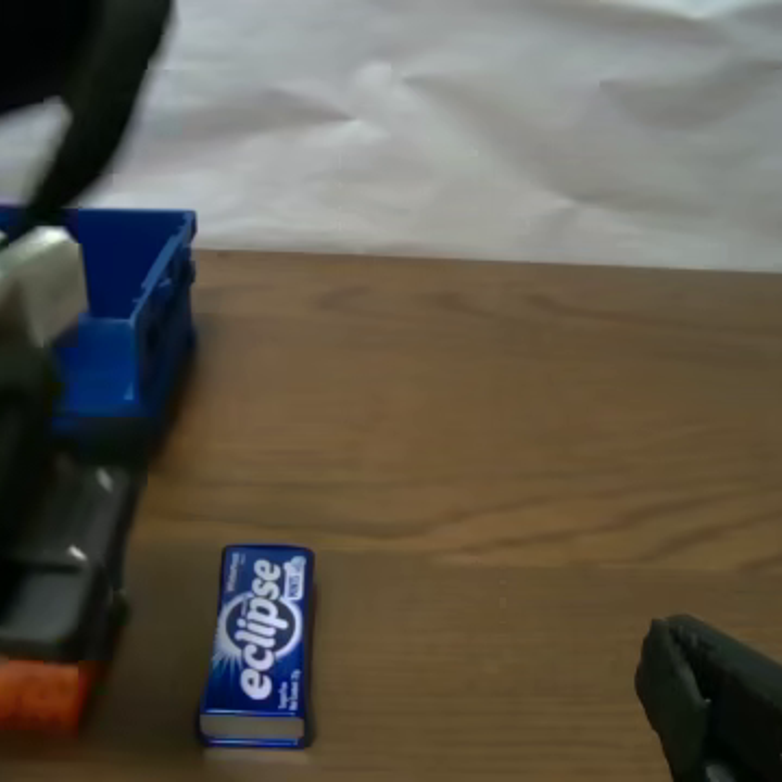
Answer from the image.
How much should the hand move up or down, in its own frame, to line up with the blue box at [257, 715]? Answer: 13.4cm down
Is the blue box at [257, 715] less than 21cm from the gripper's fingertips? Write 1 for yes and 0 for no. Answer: 1
